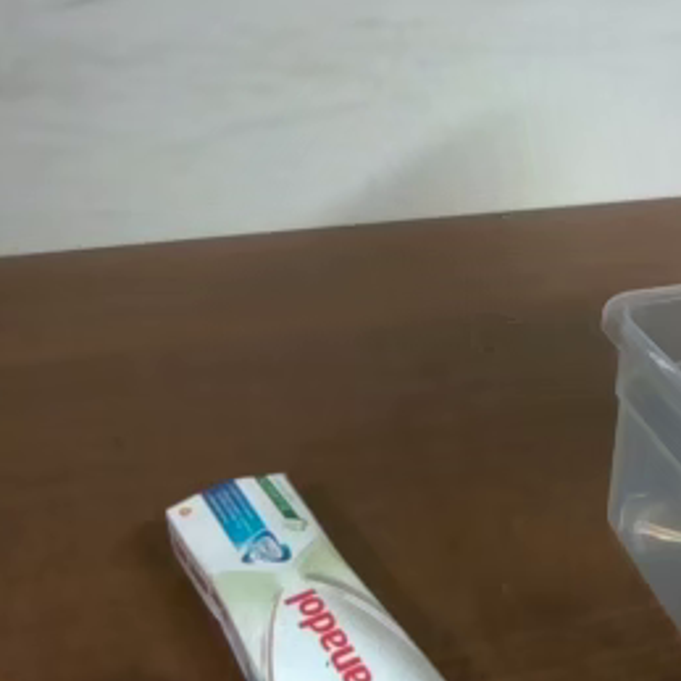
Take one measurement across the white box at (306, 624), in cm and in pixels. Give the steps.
Real span ≈ 4.7 cm
Endpoints: (240, 659), (368, 592)
Apparent span = √((368 − 240)² + (659 − 592)²) = 144 px
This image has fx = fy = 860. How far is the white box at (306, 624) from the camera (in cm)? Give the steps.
Distance from the camera = focal length × real span ÷ apparent span = 860 × 4.7 ÷ 144 = 28.1 cm
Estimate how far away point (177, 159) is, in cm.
60.1
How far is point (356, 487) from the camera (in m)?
0.386
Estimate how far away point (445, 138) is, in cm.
63.0
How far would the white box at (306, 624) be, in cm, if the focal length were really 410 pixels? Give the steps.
Distance from the camera = focal length × real span ÷ apparent span = 410 × 4.7 ÷ 144 = 13.4 cm
